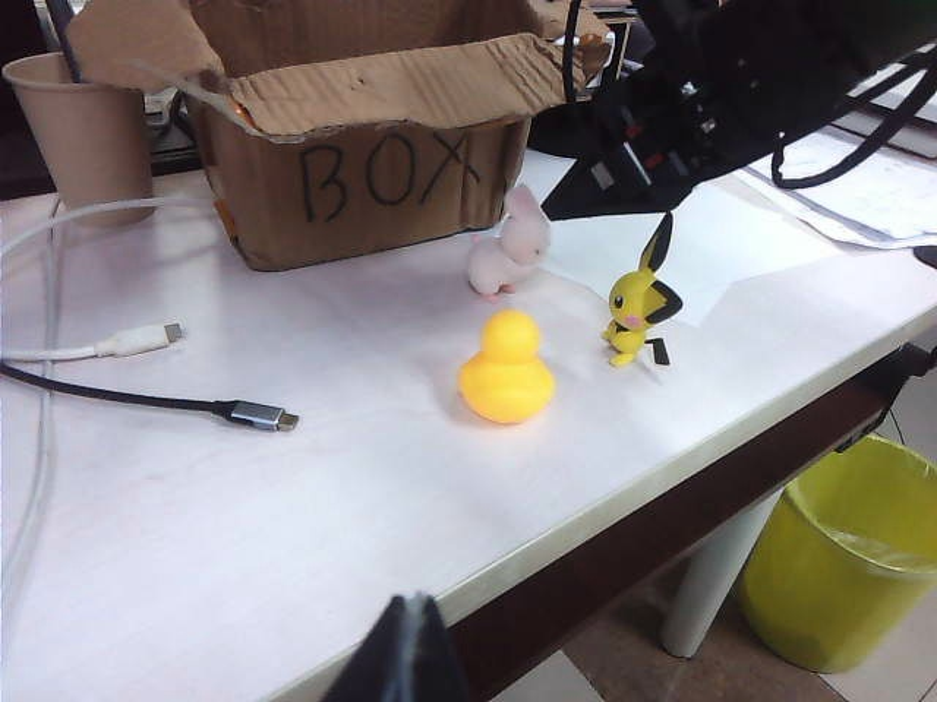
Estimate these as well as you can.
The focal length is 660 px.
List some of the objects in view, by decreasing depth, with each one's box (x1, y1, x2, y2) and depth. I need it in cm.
1. yellow trash bin: [738, 437, 937, 673], 101.0 cm
2. white paper sheet: [741, 130, 937, 249], 57.5 cm
3. brown paper cup: [3, 53, 152, 225], 39.4 cm
4. white rabbit figurine: [467, 184, 550, 301], 37.8 cm
5. white USB cable: [1, 323, 183, 361], 33.0 cm
6. yellow Pichu figurine: [602, 212, 682, 367], 33.0 cm
7. yellow rubber duck: [458, 310, 555, 424], 29.6 cm
8. black USB cable: [0, 361, 299, 431], 29.0 cm
9. brown cardboard box: [69, 0, 568, 271], 28.9 cm

